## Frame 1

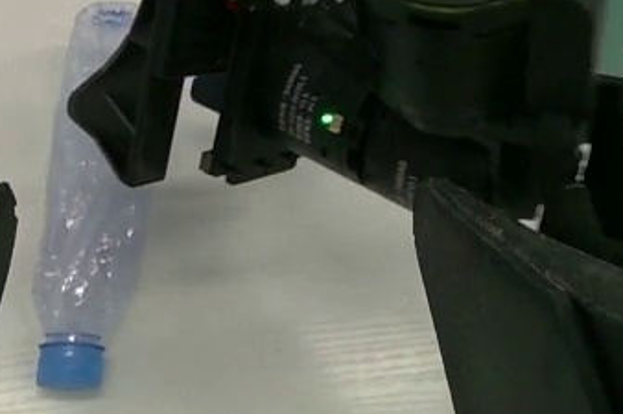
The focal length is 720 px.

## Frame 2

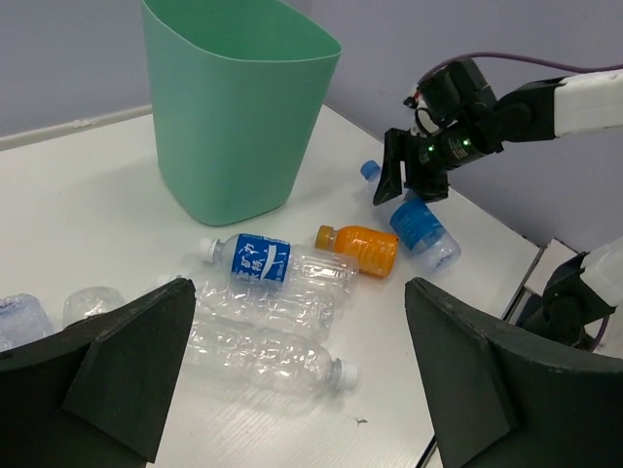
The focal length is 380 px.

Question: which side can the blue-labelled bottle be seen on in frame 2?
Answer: right

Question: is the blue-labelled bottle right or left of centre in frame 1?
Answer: left

